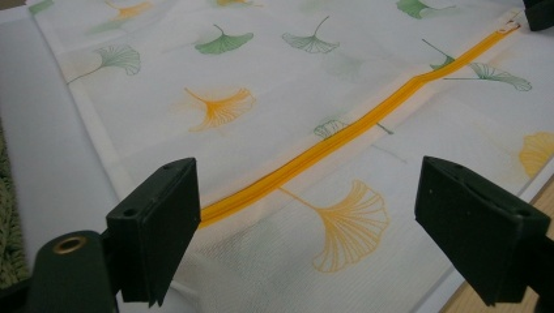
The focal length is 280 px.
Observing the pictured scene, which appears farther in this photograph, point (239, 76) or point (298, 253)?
point (239, 76)

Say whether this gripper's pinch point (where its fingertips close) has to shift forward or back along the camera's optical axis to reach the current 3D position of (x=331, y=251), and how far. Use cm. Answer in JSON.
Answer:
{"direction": "forward", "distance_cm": 2.1}

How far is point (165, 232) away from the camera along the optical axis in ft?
0.24

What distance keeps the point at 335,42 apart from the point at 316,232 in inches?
7.64

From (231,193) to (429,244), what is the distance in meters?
0.10

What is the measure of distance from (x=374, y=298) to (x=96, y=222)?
0.470 ft

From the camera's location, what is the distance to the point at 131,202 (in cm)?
6.9

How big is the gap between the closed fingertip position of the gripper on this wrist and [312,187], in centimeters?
4.7

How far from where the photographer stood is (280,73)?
23.2 centimetres

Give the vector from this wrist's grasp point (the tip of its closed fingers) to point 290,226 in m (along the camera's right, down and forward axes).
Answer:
(-0.003, 0.028, 0.030)

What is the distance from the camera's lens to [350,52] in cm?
25.2

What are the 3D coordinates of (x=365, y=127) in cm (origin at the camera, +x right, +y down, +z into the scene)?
(5.8, -2.0, 18.9)

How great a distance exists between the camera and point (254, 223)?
0.14 m

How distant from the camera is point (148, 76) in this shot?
0.770 feet

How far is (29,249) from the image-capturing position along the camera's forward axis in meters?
0.14

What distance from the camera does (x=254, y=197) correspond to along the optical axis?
0.15 meters

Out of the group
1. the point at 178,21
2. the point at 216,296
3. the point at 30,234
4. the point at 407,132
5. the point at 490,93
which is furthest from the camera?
the point at 178,21

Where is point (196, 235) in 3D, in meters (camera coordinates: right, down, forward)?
(-0.040, 0.039, 0.140)

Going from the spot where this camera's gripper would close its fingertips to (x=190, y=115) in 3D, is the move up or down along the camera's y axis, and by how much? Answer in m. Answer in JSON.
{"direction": "up", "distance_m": 0.037}

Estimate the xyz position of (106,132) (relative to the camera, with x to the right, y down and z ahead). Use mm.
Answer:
(-117, -17, 192)

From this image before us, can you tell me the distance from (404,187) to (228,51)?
19.1 centimetres

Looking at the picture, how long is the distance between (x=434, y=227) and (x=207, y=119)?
0.15 m

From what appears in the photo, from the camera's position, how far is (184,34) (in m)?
0.28

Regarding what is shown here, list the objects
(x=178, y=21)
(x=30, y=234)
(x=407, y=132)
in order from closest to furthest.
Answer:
(x=30, y=234) < (x=407, y=132) < (x=178, y=21)

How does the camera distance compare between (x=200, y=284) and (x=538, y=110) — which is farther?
(x=538, y=110)

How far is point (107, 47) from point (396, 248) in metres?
0.30
